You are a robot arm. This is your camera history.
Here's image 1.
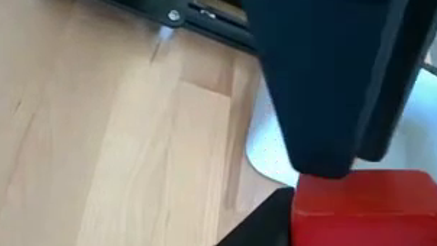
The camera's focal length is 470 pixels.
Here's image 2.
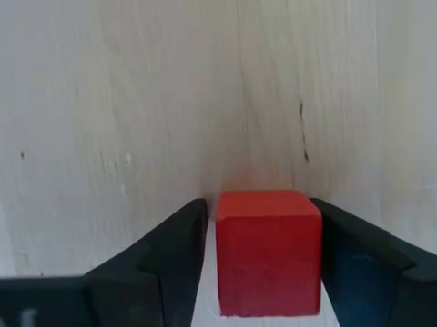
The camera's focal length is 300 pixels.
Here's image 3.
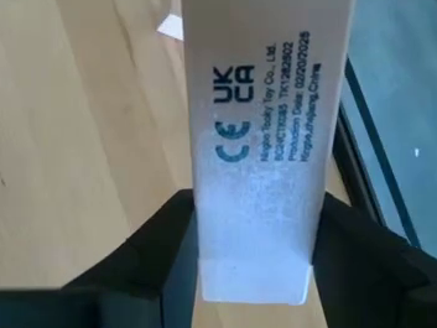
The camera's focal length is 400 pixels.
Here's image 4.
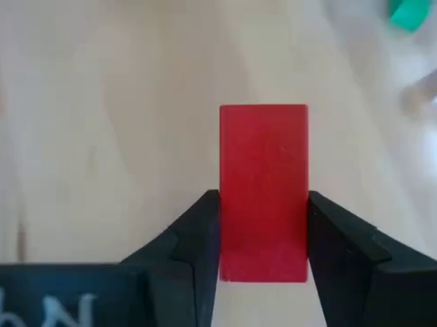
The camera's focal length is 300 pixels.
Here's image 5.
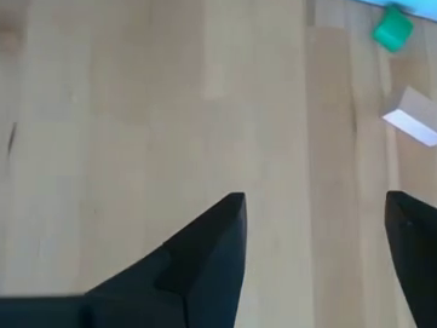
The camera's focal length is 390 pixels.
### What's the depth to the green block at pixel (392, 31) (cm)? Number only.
36.6

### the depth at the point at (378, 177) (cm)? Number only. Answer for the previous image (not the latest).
20.8

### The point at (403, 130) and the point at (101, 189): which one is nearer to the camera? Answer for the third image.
point at (101, 189)

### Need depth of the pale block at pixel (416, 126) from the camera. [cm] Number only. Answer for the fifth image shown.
35.2

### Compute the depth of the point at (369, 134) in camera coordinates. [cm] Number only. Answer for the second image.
9.7

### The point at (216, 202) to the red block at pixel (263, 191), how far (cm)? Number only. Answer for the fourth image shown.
1.6

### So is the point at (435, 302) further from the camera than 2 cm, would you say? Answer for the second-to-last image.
yep

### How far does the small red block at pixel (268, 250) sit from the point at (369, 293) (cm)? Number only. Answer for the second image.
2.6

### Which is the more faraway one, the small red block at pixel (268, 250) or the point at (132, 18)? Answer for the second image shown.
point at (132, 18)

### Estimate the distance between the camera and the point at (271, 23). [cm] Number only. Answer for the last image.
36.6

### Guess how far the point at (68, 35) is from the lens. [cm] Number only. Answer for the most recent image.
34.0

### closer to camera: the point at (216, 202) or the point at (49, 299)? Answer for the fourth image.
point at (49, 299)

